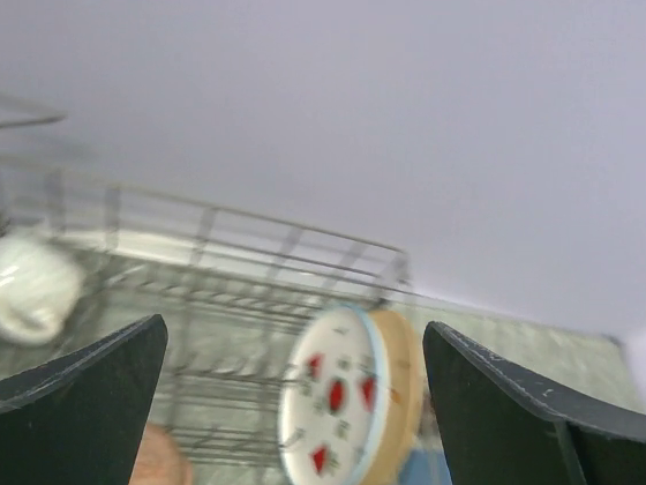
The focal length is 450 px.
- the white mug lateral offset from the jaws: Left by 0.274 m.
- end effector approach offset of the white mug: 0.181 m.
